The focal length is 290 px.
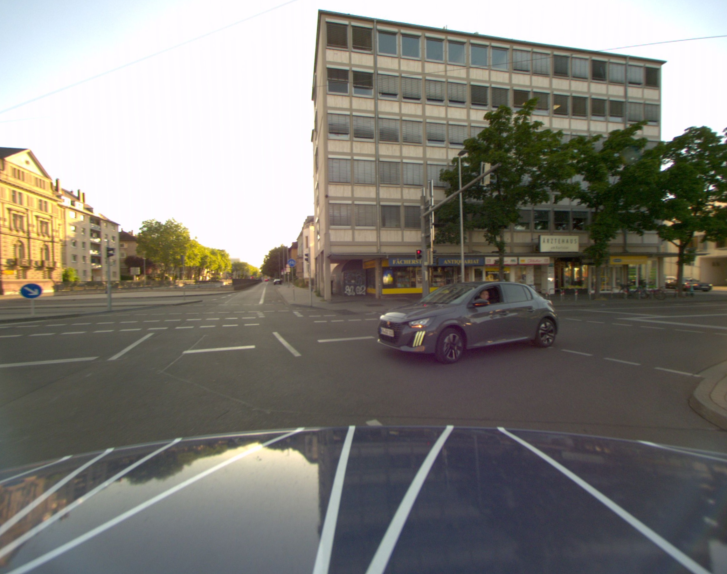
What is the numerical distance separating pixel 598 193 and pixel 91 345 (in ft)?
75.3

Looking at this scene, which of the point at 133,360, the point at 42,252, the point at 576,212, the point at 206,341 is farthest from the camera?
the point at 42,252

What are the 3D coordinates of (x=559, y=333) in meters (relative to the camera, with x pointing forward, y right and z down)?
(6.21, 4.07, 0.97)

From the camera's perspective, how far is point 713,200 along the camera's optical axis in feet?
60.3

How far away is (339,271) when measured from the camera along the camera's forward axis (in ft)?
85.8

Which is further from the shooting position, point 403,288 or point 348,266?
point 348,266

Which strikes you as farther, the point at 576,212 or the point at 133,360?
the point at 576,212

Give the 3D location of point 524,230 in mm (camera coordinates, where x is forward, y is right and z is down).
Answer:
(23929, 13001, -4624)

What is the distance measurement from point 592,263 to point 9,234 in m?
68.1

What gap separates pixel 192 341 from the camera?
7.78m

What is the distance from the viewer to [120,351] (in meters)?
6.64

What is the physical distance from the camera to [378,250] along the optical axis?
20372 millimetres

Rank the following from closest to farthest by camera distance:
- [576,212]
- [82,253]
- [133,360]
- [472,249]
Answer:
1. [133,360]
2. [472,249]
3. [576,212]
4. [82,253]

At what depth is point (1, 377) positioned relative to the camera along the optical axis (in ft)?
16.0

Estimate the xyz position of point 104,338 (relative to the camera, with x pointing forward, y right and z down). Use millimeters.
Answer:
(8020, -7421, 1483)

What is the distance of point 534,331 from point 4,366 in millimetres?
10489

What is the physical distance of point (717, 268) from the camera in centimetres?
3931

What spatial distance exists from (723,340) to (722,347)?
4.11ft

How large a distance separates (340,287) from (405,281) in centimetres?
658

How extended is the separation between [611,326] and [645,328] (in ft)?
2.74

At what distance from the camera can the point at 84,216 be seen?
56.5 m

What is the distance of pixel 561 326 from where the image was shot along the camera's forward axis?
6.37m

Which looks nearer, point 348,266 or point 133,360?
point 133,360
